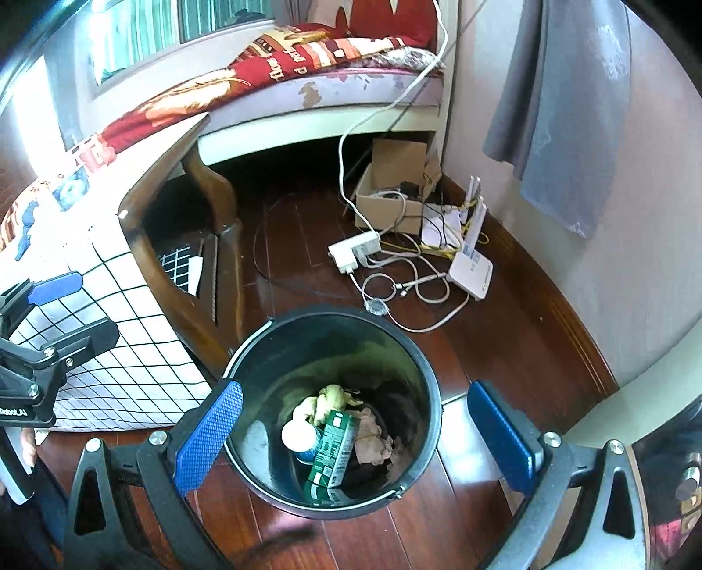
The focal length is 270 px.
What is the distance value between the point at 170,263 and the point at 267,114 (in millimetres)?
496

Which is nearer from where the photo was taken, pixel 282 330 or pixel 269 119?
pixel 282 330

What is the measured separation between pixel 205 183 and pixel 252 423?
1.919 ft

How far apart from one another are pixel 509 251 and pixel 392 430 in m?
0.603

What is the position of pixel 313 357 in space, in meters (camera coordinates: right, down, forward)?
(-0.061, 0.084, 0.399)

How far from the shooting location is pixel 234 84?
0.465 m

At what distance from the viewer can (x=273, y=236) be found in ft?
2.670

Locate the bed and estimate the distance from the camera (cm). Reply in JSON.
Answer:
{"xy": [285, 134], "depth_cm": 64.8}

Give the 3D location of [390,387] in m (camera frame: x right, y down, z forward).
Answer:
(0.055, 0.129, 0.391)

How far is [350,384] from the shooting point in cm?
46.6

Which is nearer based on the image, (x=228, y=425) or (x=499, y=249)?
(x=228, y=425)

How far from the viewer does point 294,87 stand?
0.534m

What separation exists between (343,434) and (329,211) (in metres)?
0.717

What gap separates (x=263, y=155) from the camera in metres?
0.946

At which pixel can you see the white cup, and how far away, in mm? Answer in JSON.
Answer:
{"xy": [295, 433], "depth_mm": 372}

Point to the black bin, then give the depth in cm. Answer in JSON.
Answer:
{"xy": [432, 394], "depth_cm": 25.7}

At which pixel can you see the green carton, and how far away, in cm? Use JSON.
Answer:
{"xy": [334, 451], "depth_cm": 37.2}

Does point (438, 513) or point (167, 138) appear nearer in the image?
point (167, 138)

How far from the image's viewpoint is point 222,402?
8.8 centimetres

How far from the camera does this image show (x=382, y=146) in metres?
0.824

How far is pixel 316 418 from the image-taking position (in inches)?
16.69
